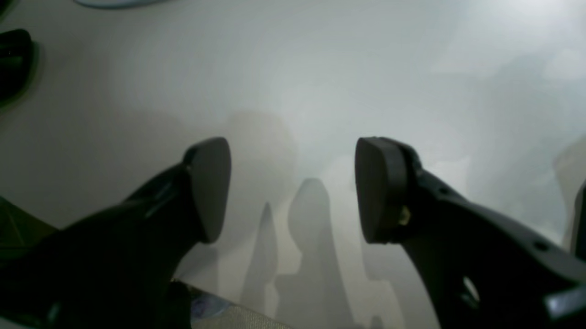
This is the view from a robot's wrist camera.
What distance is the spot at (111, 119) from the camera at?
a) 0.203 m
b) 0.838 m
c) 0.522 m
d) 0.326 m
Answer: a
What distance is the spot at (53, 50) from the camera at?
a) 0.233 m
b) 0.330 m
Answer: a
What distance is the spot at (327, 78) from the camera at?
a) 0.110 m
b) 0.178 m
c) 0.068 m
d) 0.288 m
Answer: b
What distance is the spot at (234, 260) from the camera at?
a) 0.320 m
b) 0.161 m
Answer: b
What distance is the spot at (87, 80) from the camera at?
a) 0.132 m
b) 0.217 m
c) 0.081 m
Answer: b
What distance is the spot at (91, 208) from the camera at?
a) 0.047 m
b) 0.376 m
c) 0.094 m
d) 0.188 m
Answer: d
